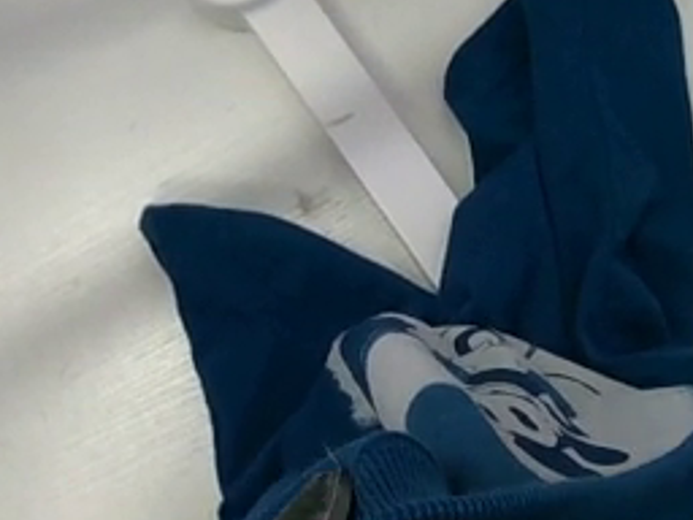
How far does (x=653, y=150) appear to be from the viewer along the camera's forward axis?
440 millimetres

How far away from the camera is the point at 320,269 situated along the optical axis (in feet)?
1.440

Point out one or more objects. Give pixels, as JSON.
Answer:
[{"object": "ribbed collar", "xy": [383, 483]}]

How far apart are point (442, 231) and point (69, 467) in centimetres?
19.6

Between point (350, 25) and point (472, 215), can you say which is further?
point (350, 25)

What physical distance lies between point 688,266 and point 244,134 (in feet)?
0.659

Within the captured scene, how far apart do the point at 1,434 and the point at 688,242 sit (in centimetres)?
31.3

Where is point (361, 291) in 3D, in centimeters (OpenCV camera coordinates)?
(0.6, 1.3, 43.4)

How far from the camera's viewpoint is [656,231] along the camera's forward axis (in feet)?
1.421

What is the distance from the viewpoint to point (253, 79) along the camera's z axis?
483 millimetres

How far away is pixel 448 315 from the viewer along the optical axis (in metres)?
0.418

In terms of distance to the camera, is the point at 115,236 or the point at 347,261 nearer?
the point at 347,261

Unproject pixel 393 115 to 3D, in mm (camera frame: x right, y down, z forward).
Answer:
(20, -60, 455)

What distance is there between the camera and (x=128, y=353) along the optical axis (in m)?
0.475

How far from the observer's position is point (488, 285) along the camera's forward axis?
16.36 inches

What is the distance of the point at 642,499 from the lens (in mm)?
163

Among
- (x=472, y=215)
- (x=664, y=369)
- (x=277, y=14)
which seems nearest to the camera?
(x=664, y=369)

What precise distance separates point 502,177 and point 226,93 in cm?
13.4
